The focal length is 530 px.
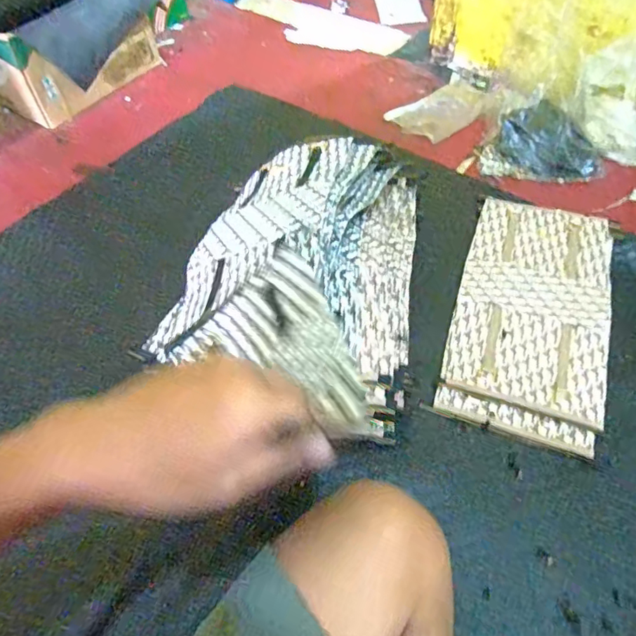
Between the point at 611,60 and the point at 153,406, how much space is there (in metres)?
1.162

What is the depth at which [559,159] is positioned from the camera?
1082mm

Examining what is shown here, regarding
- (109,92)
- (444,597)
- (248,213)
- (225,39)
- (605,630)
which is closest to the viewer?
(444,597)

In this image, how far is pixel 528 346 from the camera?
0.820 meters

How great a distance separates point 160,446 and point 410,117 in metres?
1.146

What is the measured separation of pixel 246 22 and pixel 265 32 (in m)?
0.081

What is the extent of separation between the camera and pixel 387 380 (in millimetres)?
678

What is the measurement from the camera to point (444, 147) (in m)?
1.202

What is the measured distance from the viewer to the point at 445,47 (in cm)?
136.9

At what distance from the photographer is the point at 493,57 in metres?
1.295

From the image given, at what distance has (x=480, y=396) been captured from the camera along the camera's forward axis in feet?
2.509

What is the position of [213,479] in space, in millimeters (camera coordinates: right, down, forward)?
(-52, 81, 267)

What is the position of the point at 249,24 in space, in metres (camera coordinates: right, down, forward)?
(-0.206, -0.884, 1.596)

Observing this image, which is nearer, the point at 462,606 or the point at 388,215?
the point at 462,606

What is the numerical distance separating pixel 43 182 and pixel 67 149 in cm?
10.4

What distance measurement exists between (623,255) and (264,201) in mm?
640

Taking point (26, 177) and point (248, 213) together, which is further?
point (26, 177)

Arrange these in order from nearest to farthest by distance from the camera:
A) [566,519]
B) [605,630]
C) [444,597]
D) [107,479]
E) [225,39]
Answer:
[107,479] < [444,597] < [605,630] < [566,519] < [225,39]

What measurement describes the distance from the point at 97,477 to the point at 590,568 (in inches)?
23.89

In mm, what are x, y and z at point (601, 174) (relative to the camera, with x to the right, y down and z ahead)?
(593, -300, 1108)

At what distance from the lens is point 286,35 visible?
1.550 metres

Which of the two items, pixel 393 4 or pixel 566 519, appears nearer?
pixel 566 519

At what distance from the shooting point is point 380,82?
1.344 meters
